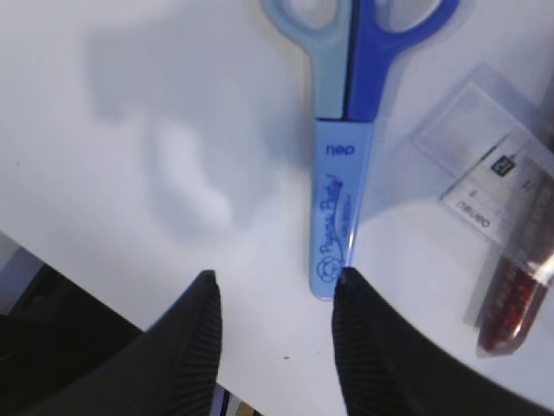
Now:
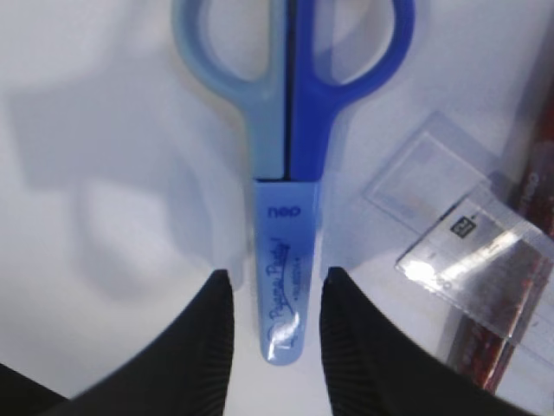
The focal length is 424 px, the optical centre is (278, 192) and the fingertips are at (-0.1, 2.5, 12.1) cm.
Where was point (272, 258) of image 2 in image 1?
[326, 194]
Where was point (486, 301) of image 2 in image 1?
[521, 241]
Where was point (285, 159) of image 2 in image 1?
[344, 101]
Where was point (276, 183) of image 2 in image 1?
[335, 123]
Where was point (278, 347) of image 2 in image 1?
[325, 282]
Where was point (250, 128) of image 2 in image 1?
[316, 71]
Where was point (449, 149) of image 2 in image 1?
[492, 98]
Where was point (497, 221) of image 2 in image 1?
[535, 160]
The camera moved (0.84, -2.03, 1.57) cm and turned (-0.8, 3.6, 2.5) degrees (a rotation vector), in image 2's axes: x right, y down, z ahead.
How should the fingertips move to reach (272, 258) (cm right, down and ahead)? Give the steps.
In image 1: (326, 194)
Lens distortion: small
Corrected for the turn = (326, 194) rotated by (0.8, -3.6, -2.5) degrees = (299, 187)
Parallax in y = 187 - 258 = -71 px
Pixels from centre = 187 - 192 = -5 px
Depth = (focal length * move down - pixels from centre * move ahead) / parallax = (424 * (-2.03) - (-5) * 1.57) / (-71) = (-860.72 - (-7.85)) / (-71) = -852.87 / (-71) = 12.0 cm
Right of the camera = (x - centre x) * depth / focal length = (272 - 278) * 12.0 / 424 = -0.2 cm
Down from the camera = (y - centre y) * depth / focal length = (258 - 192) * 12.0 / 424 = 1.9 cm
Offset = (right, down, depth) - fingertips = (-0.2, 1.9, 12.0) - (-0.1, 2.5, 12.1) = (-0.1, -0.6, -0.1) cm
Between the fingers? yes
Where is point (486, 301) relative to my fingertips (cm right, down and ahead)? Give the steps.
In image 1: (521, 241)
Lens distortion: small
Corrected for the turn = (521, 241) rotated by (0.8, -3.6, -2.5) degrees = (488, 224)
Parallax in y = 224 - 301 = -77 px
Pixels from centre = 224 - 192 = 32 px
Depth = (focal length * move down - pixels from centre * move ahead) / parallax = (424 * (-2.03) - 32 * 1.57) / (-77) = (-860.72 - 50.24) / (-77) = -910.96 / (-77) = 11.8 cm
Right of the camera = (x - centre x) * depth / focal length = (486 - 278) * 11.8 / 424 = 5.8 cm
Down from the camera = (y - centre y) * depth / focal length = (301 - 192) * 11.8 / 424 = 3.0 cm
Offset = (right, down, depth) - fingertips = (5.8, 3.0, 11.8) - (-0.1, 2.5, 12.1) = (5.9, 0.5, -0.3) cm
Between the fingers? no
